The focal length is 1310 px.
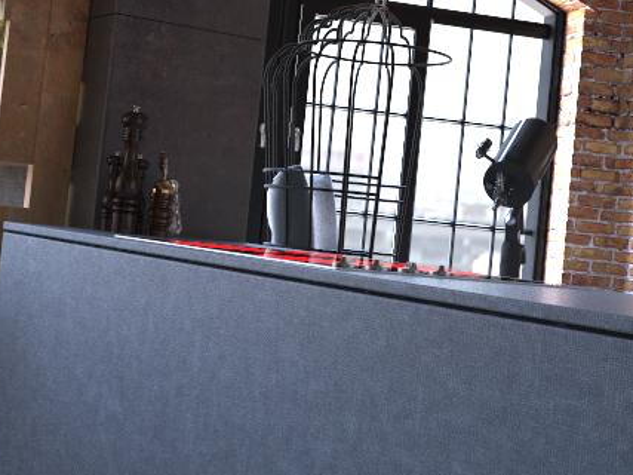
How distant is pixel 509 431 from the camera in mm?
1481

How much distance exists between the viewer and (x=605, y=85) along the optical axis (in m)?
6.58

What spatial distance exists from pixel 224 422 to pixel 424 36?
4804mm

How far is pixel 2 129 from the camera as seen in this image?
304 cm

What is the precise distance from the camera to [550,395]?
1430mm

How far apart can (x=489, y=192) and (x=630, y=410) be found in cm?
424

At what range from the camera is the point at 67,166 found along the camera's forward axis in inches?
123

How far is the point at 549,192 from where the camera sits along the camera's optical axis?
674 cm

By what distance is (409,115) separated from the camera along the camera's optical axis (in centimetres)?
659

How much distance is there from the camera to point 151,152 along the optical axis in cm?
308

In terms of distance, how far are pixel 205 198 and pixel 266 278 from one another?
1.25 metres

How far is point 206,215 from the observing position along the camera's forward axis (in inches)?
125

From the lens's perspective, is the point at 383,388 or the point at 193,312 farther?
the point at 193,312

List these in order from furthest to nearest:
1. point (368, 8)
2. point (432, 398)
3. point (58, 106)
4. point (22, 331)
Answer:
point (368, 8)
point (58, 106)
point (22, 331)
point (432, 398)

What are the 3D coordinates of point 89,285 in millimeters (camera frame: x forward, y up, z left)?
(2483, -90, 426)

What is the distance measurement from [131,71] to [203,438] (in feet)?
4.02

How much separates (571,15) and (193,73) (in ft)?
13.0

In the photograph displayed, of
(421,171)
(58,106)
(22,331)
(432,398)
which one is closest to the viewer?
(432,398)

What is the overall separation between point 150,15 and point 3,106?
1.32 ft

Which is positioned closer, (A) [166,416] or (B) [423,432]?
(B) [423,432]

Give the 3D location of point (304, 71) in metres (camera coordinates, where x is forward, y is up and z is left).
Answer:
(6.43, 0.81, 0.06)

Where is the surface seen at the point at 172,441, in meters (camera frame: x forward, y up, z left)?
(2.15, -0.33, 0.23)

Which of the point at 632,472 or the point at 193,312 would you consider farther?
the point at 193,312
